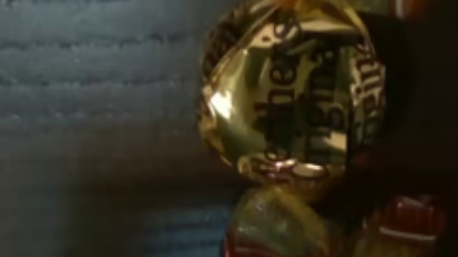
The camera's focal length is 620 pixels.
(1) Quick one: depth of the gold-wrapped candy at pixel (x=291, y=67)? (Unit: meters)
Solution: Estimated at 0.07m.
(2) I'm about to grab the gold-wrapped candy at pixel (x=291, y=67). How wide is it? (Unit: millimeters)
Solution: The gold-wrapped candy at pixel (x=291, y=67): about 22mm.
